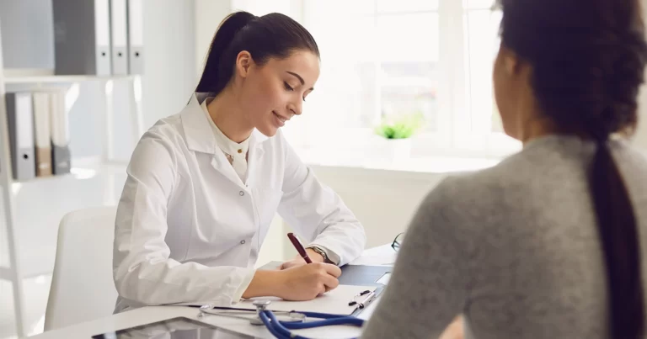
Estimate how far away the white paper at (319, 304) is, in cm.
141.3
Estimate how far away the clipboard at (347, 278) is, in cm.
165.9
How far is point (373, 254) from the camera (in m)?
1.87
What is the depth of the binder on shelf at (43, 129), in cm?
254.5
